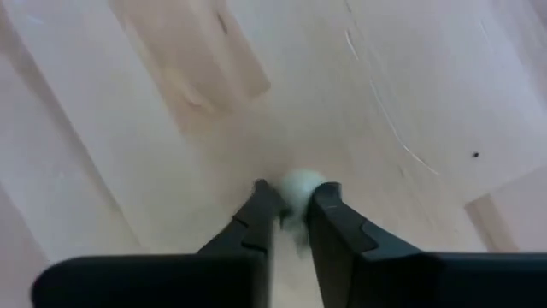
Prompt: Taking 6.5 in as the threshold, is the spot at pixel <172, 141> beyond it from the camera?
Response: No

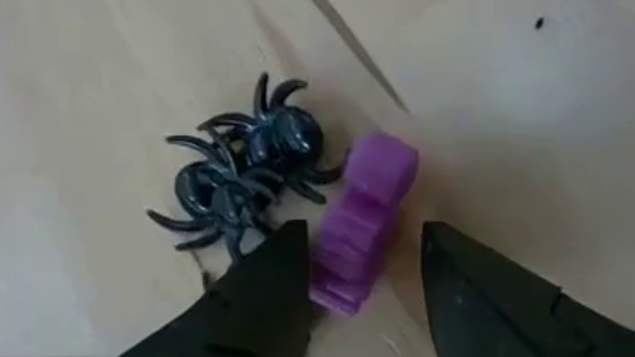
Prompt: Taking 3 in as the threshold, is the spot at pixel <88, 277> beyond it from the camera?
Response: Yes

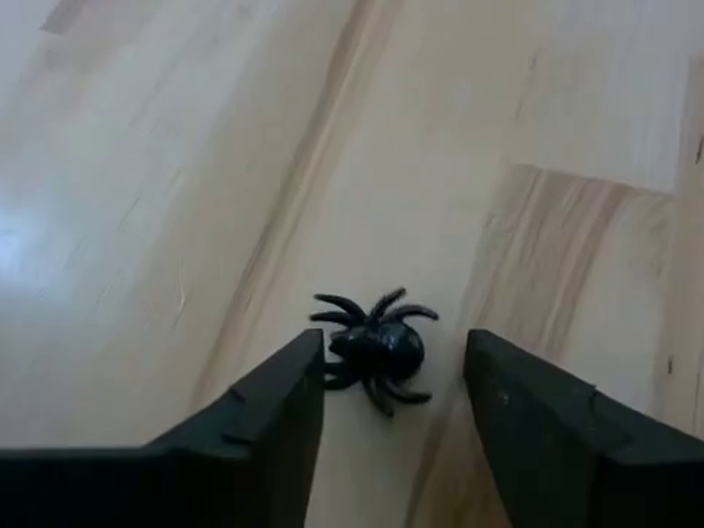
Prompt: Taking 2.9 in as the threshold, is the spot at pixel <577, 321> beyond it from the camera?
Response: Yes

